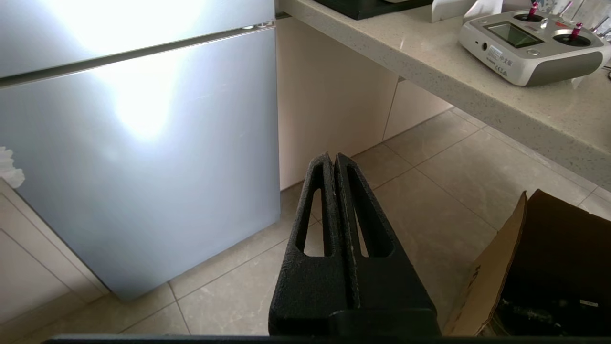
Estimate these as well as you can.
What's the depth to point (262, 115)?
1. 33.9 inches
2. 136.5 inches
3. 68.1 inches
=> 1
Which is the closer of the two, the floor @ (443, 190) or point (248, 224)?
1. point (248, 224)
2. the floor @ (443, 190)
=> 1
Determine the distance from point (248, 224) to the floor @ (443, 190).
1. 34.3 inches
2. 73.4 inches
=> 1
